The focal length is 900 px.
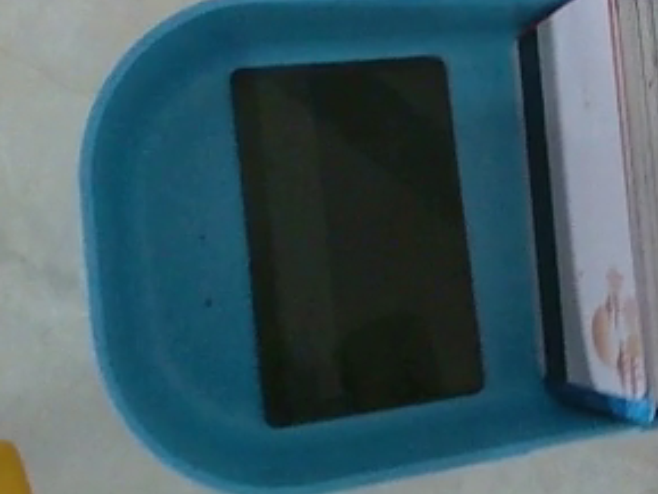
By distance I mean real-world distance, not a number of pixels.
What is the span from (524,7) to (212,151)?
0.082 m

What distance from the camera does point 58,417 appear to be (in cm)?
21.8

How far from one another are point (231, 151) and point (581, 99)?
3.33 inches

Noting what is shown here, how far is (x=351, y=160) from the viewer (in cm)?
22.1

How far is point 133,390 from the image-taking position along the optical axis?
0.638 feet

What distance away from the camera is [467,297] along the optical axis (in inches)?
8.80

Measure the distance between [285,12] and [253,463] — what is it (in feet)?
0.320

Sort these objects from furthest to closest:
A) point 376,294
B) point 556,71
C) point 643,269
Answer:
point 376,294
point 556,71
point 643,269

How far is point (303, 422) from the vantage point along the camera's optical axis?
8.61 inches

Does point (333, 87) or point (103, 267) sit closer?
point (103, 267)

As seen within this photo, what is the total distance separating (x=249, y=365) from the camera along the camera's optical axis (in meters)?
0.219

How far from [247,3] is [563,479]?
14.3 centimetres

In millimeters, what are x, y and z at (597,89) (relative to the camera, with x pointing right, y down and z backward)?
(56, -33, -181)

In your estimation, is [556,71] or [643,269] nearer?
[643,269]

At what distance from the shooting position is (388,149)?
0.222 m

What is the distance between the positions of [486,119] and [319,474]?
0.095 meters

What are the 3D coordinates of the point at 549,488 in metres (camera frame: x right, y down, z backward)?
(0.057, 0.062, -0.231)

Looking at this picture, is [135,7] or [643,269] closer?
[643,269]

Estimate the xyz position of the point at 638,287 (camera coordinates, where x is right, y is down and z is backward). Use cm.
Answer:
(6.1, 0.8, -17.3)

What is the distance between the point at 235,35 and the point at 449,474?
119mm

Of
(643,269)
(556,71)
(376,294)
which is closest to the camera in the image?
(643,269)

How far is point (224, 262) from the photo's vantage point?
0.719 feet

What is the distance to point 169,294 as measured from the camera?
0.217m
